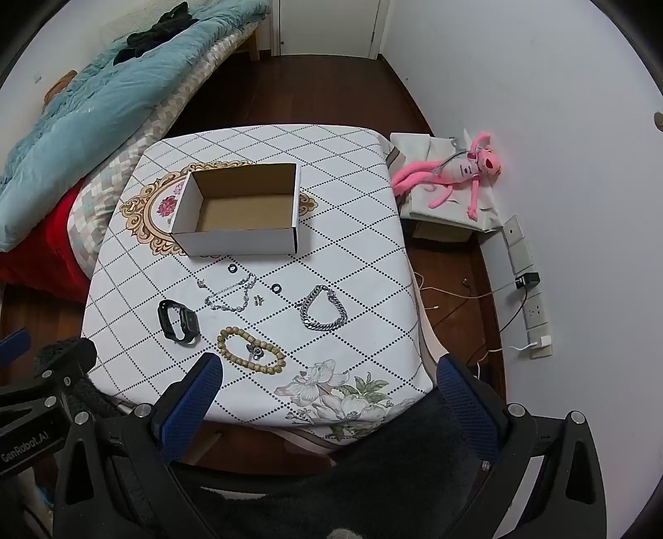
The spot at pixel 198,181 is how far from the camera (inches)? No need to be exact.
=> 14 inches.
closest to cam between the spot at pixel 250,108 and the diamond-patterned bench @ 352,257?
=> The diamond-patterned bench @ 352,257.
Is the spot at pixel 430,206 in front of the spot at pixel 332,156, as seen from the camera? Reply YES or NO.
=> NO.
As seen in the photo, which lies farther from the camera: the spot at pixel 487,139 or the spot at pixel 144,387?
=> The spot at pixel 487,139.
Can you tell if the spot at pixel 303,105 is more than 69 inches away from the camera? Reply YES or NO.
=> NO.
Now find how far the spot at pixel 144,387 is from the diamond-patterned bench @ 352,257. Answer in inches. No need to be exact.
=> 15 inches.
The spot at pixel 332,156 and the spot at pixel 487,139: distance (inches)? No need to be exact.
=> 25 inches.
